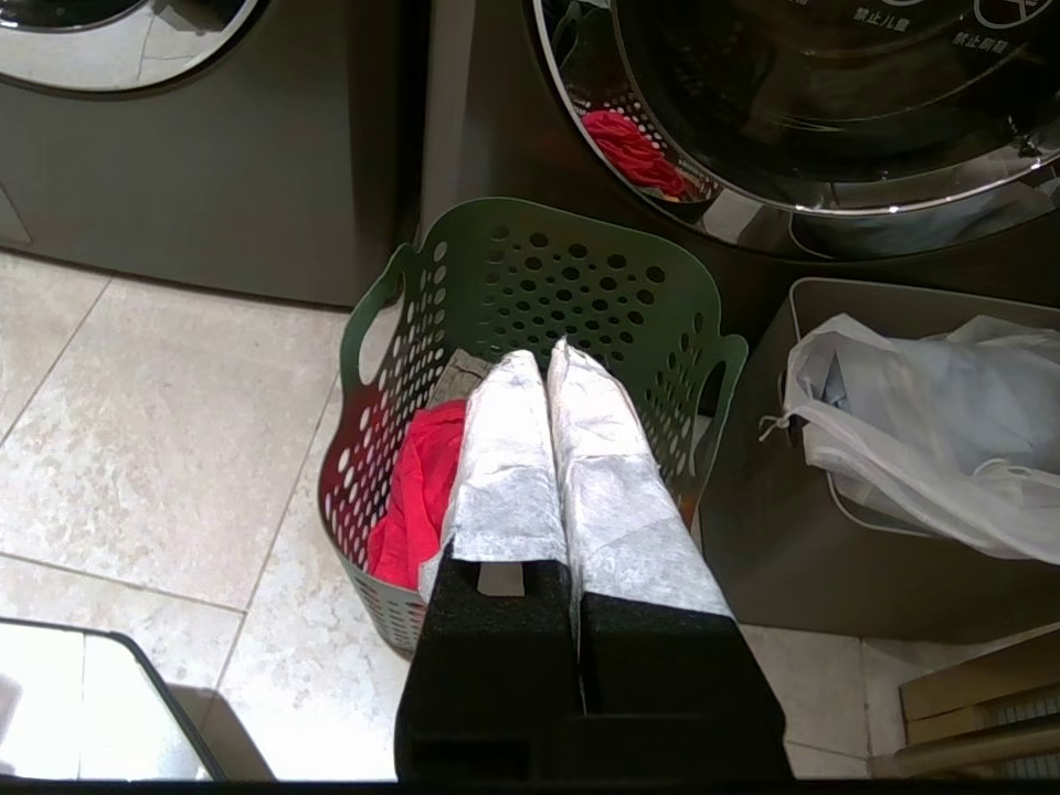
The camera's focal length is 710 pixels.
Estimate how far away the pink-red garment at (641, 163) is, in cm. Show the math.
True size ≈ 10.9 cm
Edges: (594, 112), (673, 198)
Apparent size = √((673 − 594)² + (198 − 112)²) = 117 px
Distance = focal length × true size / apparent size = 710 × 10.9 / 117 = 66.1 cm
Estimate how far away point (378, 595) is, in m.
0.505
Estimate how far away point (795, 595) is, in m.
0.712
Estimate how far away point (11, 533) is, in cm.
75.5
